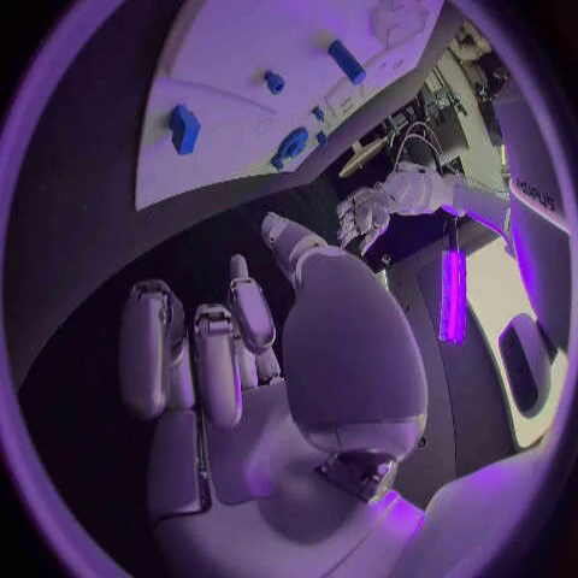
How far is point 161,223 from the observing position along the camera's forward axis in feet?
0.597

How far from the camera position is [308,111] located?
0.187 m

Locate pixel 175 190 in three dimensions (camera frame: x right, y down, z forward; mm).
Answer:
(-122, -89, 147)

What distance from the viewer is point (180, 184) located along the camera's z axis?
14.6cm

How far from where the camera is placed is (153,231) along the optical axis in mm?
178

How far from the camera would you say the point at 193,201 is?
0.685 feet

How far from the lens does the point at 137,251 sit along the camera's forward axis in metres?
0.175

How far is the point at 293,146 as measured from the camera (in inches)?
9.27

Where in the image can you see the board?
(241,62)

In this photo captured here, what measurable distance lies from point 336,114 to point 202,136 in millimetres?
269

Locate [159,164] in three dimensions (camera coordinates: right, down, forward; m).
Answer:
(-0.108, -0.088, 0.102)

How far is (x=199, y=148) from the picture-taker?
124 millimetres
